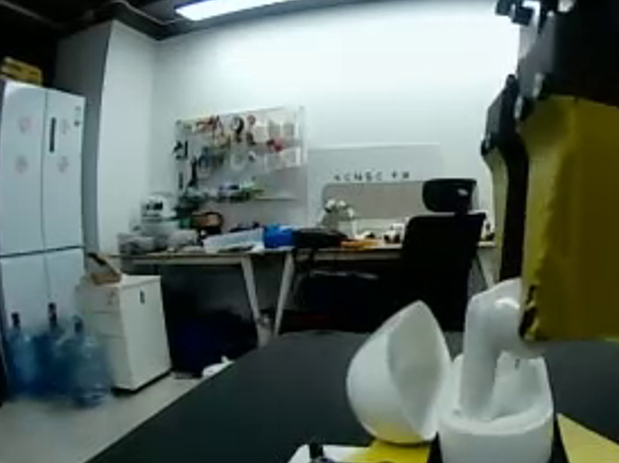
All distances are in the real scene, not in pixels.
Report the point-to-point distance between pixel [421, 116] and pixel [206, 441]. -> 116.6 inches
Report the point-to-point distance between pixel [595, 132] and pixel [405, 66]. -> 130.9 inches
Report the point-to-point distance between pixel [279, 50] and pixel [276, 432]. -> 136.6 inches
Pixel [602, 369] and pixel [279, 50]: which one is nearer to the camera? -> pixel [602, 369]
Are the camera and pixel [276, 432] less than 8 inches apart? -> no
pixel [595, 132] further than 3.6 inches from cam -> no
